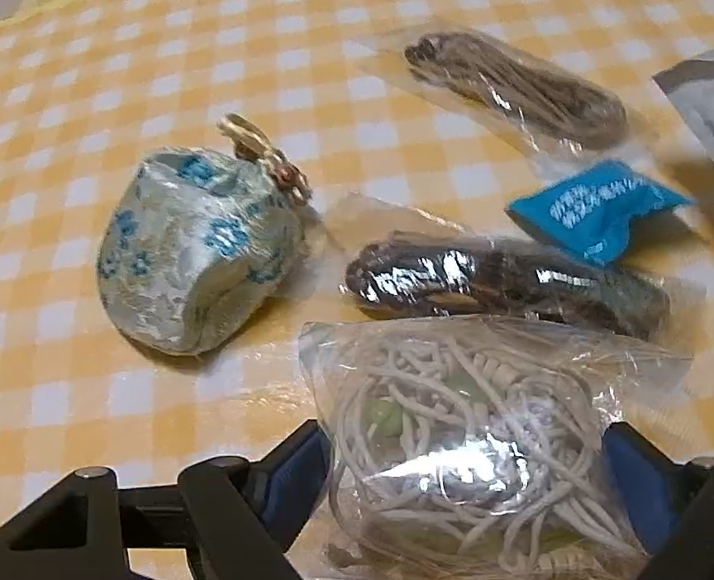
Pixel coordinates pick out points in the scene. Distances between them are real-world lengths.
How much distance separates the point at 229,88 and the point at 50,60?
165mm

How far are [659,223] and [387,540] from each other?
0.613 ft

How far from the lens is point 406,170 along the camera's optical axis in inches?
11.09

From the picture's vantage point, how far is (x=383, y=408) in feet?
0.480

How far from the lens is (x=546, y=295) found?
0.208m

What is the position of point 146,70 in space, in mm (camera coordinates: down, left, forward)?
(-134, 135, 353)

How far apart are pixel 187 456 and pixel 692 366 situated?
0.618ft

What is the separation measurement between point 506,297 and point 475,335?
0.058 meters

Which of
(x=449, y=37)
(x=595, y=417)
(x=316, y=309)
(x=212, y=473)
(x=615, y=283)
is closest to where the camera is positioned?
(x=212, y=473)

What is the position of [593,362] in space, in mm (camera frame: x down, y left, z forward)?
(19, -61, 151)

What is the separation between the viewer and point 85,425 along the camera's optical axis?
8.75 inches

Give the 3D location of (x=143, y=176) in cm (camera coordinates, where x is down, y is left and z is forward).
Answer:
(-4.5, 8.8, 23.7)

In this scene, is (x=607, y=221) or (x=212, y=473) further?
(x=607, y=221)

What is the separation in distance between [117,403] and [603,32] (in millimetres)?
324

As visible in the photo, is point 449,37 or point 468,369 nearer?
point 468,369

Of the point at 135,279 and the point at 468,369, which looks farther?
the point at 135,279

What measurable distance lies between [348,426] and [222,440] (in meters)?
0.084

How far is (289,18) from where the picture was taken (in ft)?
1.207

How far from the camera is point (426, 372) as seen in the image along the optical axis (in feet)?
0.494

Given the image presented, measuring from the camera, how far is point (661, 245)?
23.8 cm

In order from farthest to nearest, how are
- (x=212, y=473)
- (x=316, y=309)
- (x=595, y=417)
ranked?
(x=316, y=309) → (x=595, y=417) → (x=212, y=473)

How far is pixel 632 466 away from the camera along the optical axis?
0.364 ft

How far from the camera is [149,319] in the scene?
0.221 metres
